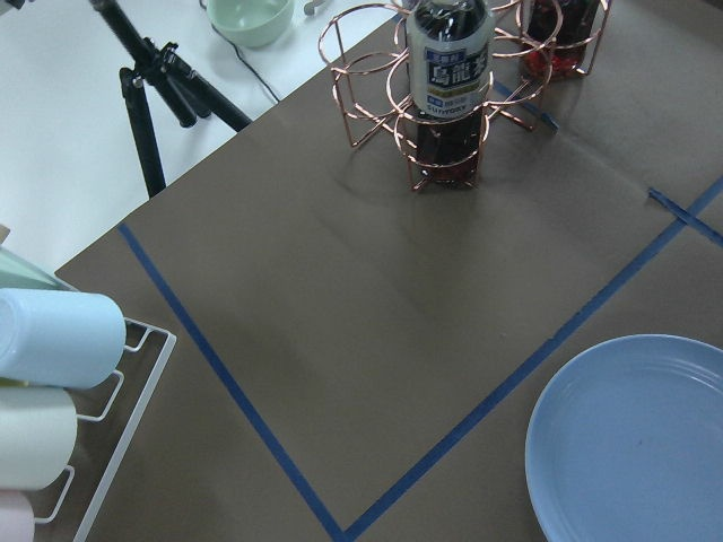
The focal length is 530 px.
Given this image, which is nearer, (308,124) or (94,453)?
(94,453)

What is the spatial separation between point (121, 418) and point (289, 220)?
240mm

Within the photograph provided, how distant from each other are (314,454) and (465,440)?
124mm

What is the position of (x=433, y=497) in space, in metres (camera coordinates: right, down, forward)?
(0.055, 0.173, 0.407)

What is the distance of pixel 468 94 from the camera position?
41.6 centimetres

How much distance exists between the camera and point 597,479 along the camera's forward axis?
1.288ft

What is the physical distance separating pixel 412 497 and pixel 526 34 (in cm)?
46.2

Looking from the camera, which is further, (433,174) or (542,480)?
(433,174)

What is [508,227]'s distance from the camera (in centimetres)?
48.9

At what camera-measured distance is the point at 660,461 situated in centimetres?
39.0

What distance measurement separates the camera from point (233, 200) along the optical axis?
0.553 meters

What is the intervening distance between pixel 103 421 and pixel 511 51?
55.4cm

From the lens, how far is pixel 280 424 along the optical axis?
44.8cm

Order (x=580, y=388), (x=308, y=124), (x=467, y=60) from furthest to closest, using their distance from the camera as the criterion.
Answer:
(x=308, y=124) → (x=580, y=388) → (x=467, y=60)

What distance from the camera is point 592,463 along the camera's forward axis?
0.397m

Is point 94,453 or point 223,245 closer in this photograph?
point 94,453

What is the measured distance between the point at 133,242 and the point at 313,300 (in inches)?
8.34

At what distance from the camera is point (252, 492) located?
42.9cm

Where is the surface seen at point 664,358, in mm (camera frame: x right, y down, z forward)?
(237, 66, 411)

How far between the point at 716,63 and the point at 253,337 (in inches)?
21.01

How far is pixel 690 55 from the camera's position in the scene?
536 mm

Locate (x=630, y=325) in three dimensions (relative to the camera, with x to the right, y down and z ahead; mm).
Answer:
(224, 43, 437)

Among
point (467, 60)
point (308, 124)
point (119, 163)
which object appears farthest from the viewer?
point (119, 163)
